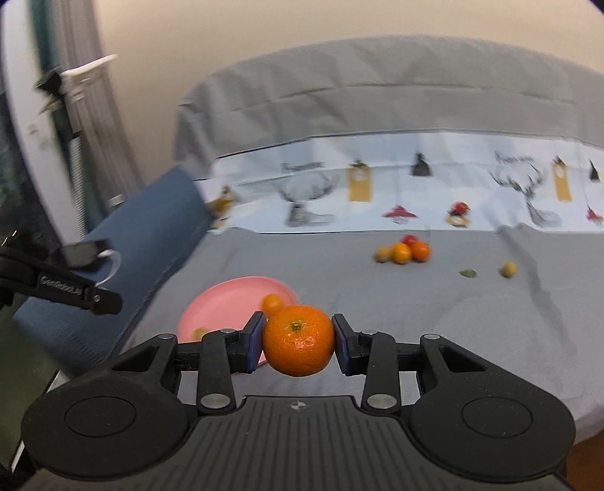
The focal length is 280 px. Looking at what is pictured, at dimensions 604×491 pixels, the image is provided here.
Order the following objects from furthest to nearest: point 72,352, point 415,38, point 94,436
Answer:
point 415,38 → point 72,352 → point 94,436

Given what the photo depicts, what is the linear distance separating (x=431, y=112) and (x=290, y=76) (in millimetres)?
385

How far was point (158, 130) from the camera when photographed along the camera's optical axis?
0.956m

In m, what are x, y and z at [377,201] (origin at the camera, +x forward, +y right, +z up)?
(0.684, 0.195, 0.130)

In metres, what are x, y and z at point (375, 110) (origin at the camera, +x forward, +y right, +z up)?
(0.642, 0.196, 0.364)

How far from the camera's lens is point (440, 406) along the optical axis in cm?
5.2

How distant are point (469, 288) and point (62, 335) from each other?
2.145 ft

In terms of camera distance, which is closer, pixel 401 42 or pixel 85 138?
pixel 401 42

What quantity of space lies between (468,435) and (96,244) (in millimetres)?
553

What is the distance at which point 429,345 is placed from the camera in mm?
85

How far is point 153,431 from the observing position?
0.140 feet

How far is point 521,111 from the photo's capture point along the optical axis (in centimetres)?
53.5

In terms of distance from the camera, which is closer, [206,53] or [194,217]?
[194,217]

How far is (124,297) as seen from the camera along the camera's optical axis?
0.429 m

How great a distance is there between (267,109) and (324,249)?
16.38 inches

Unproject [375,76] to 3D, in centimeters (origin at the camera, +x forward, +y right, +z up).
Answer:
(60.9, 19.7, 45.6)

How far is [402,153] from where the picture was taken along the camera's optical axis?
2.216 feet

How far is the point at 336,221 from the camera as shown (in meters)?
0.660

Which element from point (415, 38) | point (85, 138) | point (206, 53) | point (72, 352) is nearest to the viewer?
point (72, 352)

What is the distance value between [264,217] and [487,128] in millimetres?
664

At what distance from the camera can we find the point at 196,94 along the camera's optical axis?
70.2 cm

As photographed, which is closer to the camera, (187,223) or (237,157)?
(187,223)

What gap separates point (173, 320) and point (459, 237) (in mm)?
584
